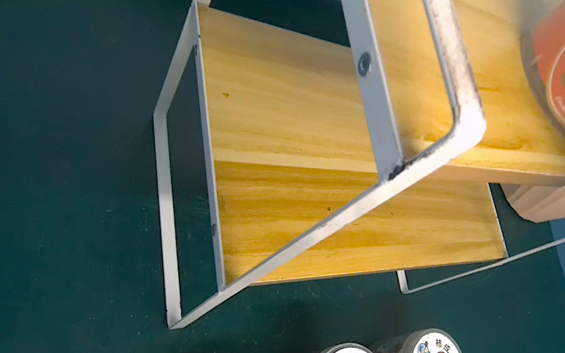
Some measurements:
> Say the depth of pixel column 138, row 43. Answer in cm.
Approx. 47.8 centimetres
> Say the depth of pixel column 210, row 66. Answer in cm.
Approx. 31.6 centimetres
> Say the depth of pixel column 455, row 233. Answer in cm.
Approx. 36.9 centimetres
